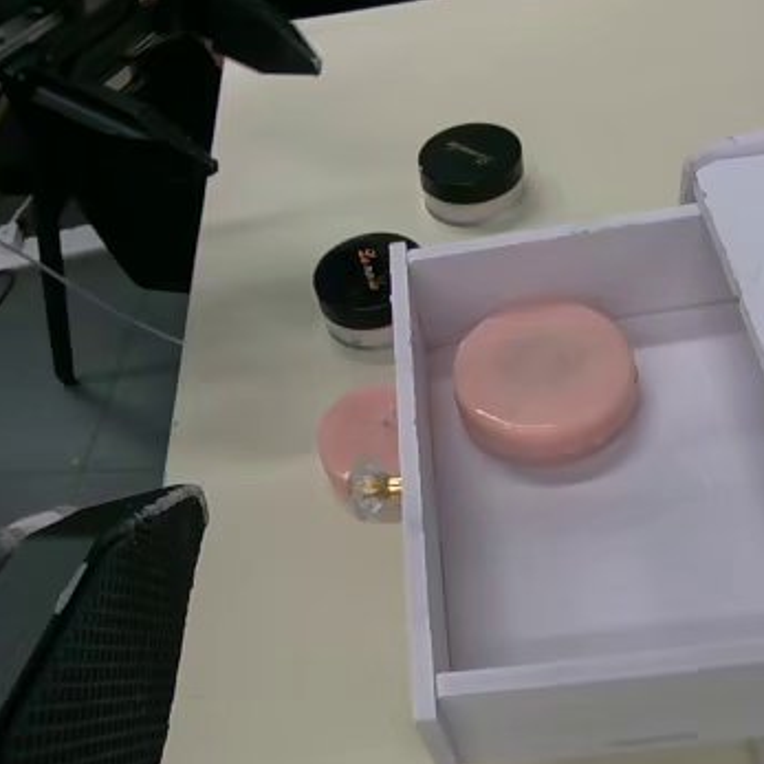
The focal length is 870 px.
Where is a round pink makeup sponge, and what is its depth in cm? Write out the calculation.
Pixel: (544, 370)
Edge pixels: (454, 383), (637, 383)
Size in the image = 637 - 454 = 183 px
Physical size ≈ 5.2 cm
Distance = focal length * physical size / size in the image = 870 * 5.2 / 183 = 24.7 cm
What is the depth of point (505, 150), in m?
0.437
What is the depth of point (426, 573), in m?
0.193
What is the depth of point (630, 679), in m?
0.174
